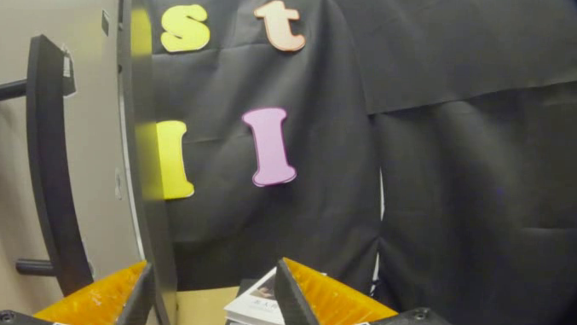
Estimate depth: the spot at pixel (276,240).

Looks like 99.9 cm.

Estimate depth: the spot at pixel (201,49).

Looks like 92.7 cm.

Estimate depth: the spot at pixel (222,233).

Looks like 93.0 cm.

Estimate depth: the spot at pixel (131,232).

Looks like 35.7 cm.

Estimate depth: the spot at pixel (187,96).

Looks like 90.6 cm.

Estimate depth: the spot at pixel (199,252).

Looks like 90.1 cm.

